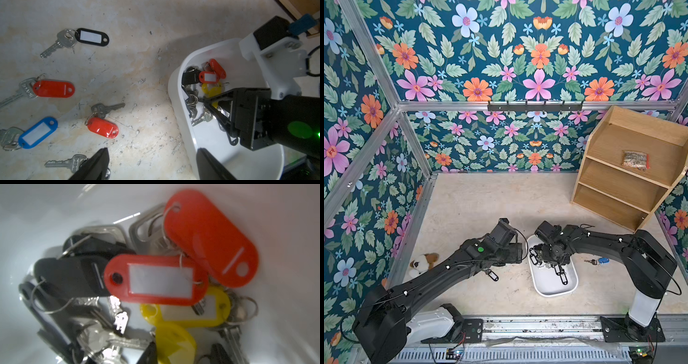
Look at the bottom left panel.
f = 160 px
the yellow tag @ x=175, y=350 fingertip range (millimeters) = 13
